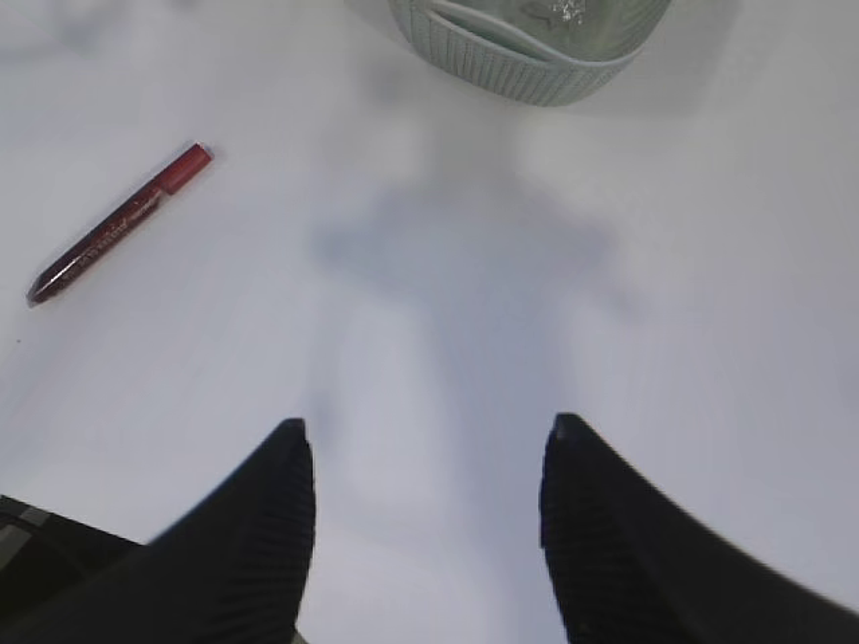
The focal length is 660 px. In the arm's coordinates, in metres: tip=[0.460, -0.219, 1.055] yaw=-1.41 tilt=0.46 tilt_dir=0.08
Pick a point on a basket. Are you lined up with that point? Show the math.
Basket: at (517, 61)
Spot straight below the gripper: (397, 353)
Offset right in the picture: about 0.060 m
Offset up in the picture: about 0.151 m
Picture right, in the arm's axes = (cos(yaw), sin(yaw)) = (cos(-1.41), sin(-1.41)) = (0.160, -0.987)
Picture up, in the arm's axes = (-sin(yaw), cos(yaw)) = (0.987, 0.160)
Move = offset right * picture right + offset up * picture up = 0.060 * (0.160, -0.987) + 0.151 * (0.987, 0.160) = (0.159, -0.035) m
Goal = tip + move = (0.460, -0.219) + (0.159, -0.035) = (0.619, -0.254) m
Length of the move = sqrt(0.159^2 + (-0.035)^2) = 0.163 m
Lined up (within 0.02 m)? 0.163 >= 0.02, so no
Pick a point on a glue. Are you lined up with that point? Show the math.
Glue: at (121, 226)
Spot straight below the gripper: (397, 353)
Offset right in the picture: about -0.157 m
Offset up in the picture: about 0.073 m
Picture right, in the arm's axes = (cos(yaw), sin(yaw)) = (cos(-1.41), sin(-1.41)) = (0.160, -0.987)
Picture up, in the arm's axes = (-sin(yaw), cos(yaw)) = (0.987, 0.160)
Move = offset right * picture right + offset up * picture up = -0.157 * (0.160, -0.987) + 0.073 * (0.987, 0.160) = (0.047, 0.167) m
Goal = tip + move = (0.460, -0.219) + (0.047, 0.167) = (0.507, -0.052) m
Length of the move = sqrt(0.047^2 + 0.167^2) = 0.173 m
Lined up (within 0.02 m)? 0.173 >= 0.02, so no
